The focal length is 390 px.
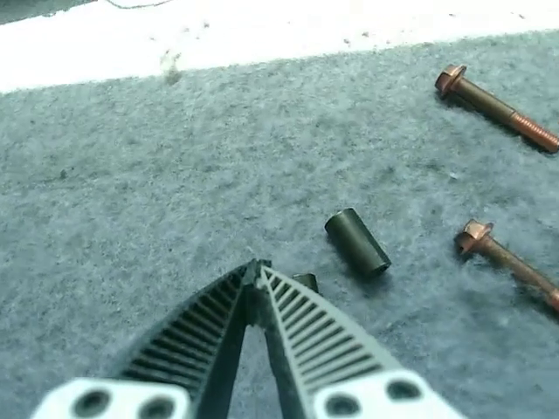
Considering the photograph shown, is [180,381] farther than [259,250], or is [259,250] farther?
[259,250]

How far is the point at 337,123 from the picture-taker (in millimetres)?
236

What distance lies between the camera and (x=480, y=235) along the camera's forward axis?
18.3cm

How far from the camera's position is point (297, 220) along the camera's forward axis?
0.213 meters

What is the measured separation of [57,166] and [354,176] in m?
0.183

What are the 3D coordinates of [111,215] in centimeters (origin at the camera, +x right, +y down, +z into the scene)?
(-9.7, 0.4, 22.8)

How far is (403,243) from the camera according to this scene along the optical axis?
0.660 feet

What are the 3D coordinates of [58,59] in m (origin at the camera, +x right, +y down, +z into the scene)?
(-0.161, -0.108, 0.288)

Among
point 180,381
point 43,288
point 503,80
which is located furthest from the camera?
point 503,80

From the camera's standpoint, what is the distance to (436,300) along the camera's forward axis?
18.8 cm

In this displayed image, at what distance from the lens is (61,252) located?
222 mm

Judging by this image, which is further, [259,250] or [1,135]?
[1,135]

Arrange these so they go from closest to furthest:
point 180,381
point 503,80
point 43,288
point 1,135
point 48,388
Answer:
1. point 180,381
2. point 48,388
3. point 43,288
4. point 503,80
5. point 1,135

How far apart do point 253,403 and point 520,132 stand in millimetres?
198

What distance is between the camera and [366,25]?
0.267 metres

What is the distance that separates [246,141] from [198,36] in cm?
9.9

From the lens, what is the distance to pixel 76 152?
250mm

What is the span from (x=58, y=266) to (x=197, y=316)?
0.527ft

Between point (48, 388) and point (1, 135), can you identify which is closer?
point (48, 388)

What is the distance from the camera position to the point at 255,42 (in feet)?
0.892

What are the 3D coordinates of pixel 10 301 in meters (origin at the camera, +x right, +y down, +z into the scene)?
(-0.145, 0.051, 0.213)

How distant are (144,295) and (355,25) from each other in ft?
0.712

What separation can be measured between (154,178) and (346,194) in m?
0.113
